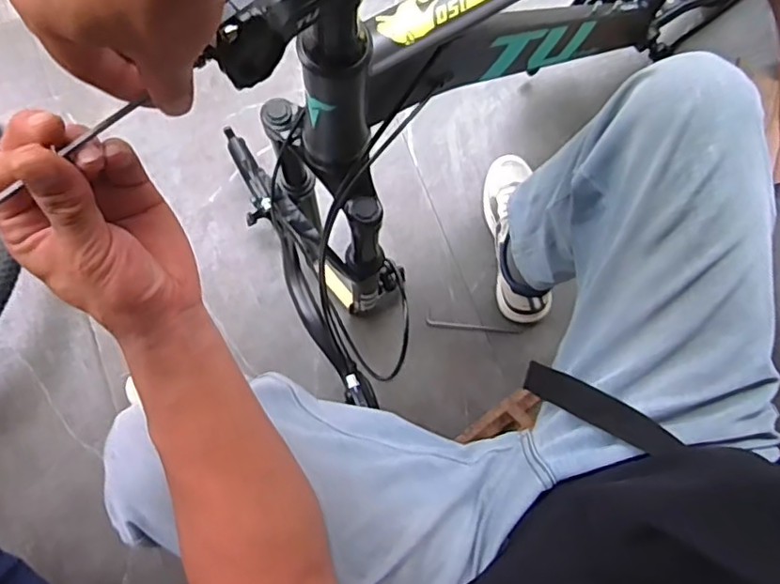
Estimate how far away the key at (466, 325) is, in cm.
98.5
